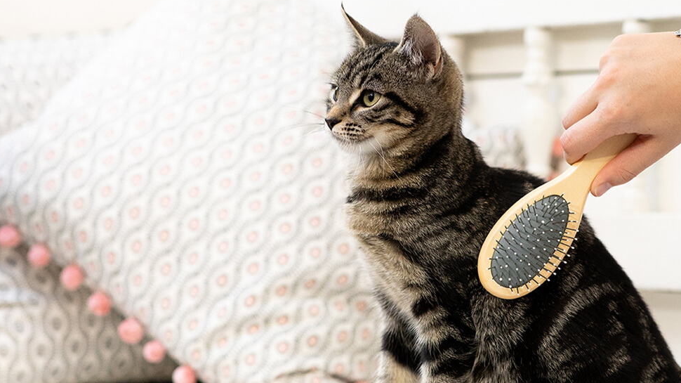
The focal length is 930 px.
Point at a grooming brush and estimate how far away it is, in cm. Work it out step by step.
Location: (541, 228)
Opposite edges: (488, 290), (622, 134)
Size in the image = √((622 − 488)² + (290 − 134)²) = 206 px
True size ≈ 12.7 cm
Distance = focal length × true size / size in the image = 930 × 12.7 / 206 = 57.3 cm
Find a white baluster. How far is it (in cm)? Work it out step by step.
Location: (649, 176)
Opposite edges: (636, 20), (640, 210)
Size in the image = √((640 − 636)² + (210 − 20)²) = 190 px
True size ≈ 18.6 cm
Distance = focal length × true size / size in the image = 930 × 18.6 / 190 = 91.0 cm
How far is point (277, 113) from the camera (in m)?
0.841
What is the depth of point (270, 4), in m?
0.934
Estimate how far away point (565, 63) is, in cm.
96.1
